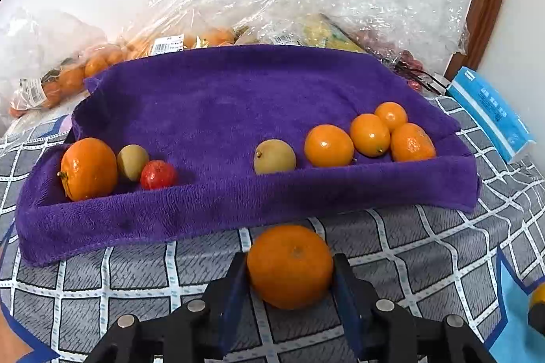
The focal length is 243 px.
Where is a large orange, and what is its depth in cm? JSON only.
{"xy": [291, 265], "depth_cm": 9.8}
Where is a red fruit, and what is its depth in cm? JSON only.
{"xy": [158, 175], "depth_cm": 12.6}
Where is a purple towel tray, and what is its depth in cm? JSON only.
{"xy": [223, 200], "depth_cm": 11.3}
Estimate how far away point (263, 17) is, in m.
0.265
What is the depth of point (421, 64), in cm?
32.2
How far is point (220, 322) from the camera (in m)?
0.070
